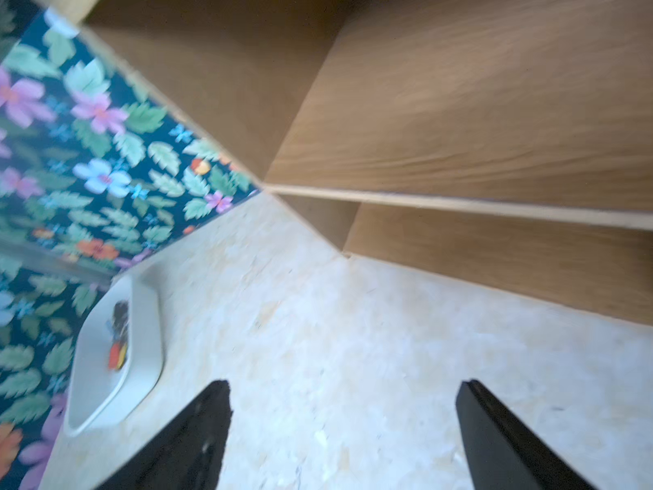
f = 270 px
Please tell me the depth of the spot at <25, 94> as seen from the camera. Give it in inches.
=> 16.6 in.
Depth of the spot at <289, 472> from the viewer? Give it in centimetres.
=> 30.7 cm.
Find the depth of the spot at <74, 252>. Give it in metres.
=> 0.714 m.
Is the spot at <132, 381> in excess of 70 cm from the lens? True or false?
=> False.
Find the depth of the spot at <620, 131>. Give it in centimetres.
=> 12.1 cm.
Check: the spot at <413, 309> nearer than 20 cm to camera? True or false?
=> False.
